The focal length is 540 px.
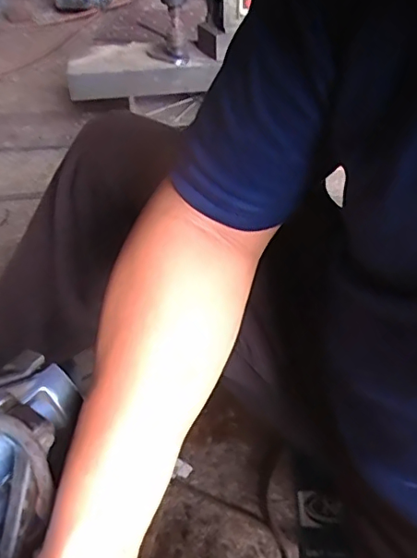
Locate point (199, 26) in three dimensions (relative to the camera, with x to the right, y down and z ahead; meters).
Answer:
(-0.022, -0.614, 1.262)

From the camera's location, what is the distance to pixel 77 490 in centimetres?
31.5

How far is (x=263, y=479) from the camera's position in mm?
800

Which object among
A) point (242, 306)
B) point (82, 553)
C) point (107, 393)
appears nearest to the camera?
point (82, 553)

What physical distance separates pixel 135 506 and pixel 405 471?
0.159m

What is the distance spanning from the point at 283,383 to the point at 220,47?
1.066 meters

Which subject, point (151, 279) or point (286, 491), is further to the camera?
point (286, 491)

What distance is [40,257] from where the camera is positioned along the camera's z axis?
65.4cm

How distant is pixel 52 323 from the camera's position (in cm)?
74.1

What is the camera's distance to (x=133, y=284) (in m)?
0.363

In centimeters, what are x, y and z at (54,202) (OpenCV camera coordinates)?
(-16.7, -8.4, 59.3)

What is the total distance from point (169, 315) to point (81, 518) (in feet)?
0.404

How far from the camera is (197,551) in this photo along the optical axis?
746 mm

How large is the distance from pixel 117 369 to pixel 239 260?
0.373 feet

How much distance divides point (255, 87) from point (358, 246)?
109 mm

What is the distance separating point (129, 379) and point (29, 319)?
1.423 feet

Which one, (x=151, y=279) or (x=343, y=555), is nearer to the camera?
(x=151, y=279)

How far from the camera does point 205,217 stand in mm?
371

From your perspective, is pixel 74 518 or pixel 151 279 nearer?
pixel 74 518

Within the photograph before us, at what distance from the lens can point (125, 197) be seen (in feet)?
1.680

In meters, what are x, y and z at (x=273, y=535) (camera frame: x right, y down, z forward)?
(0.087, 0.335, 0.734)

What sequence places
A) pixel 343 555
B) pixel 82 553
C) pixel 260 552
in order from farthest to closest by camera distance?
pixel 260 552 > pixel 343 555 > pixel 82 553

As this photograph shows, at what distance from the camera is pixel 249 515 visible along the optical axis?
760 millimetres
